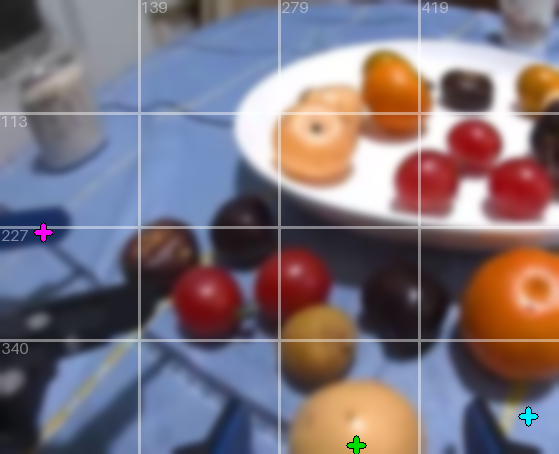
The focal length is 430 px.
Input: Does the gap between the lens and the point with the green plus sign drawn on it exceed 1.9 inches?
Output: Yes.
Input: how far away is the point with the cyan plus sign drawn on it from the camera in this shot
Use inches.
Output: 4.8 inches.
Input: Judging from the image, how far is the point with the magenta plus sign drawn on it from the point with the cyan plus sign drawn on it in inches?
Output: 9.3 inches.
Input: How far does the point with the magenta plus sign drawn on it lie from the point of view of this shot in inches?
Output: 8.0 inches.
